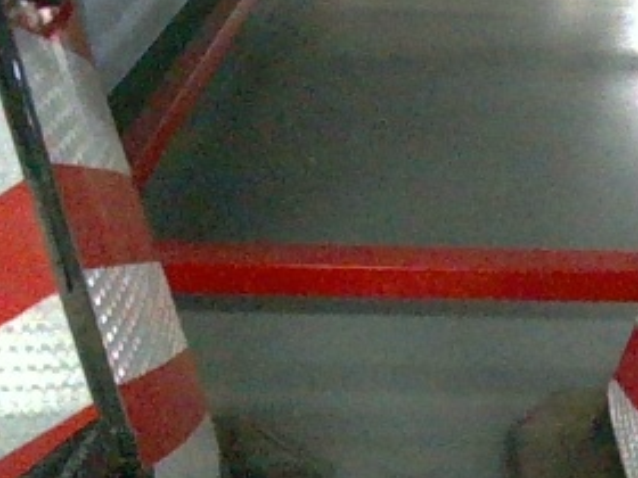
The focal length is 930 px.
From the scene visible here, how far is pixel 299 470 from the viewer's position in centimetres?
87.6

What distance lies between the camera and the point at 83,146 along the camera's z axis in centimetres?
51.1

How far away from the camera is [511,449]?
958 mm

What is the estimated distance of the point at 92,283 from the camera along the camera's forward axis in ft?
1.606

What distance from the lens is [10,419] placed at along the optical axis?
19.15 inches

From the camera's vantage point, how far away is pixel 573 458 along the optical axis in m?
0.894

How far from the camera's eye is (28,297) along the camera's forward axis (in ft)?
1.536

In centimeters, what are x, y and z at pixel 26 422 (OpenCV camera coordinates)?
(-14.6, 9.3, 48.7)

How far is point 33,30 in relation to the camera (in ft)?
1.517

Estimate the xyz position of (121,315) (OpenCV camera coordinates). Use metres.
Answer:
(-0.106, 0.042, 0.524)

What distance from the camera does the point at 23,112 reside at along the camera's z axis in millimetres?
451

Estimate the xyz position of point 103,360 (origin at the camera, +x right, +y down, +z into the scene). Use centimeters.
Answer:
(-10.9, 6.3, 49.2)
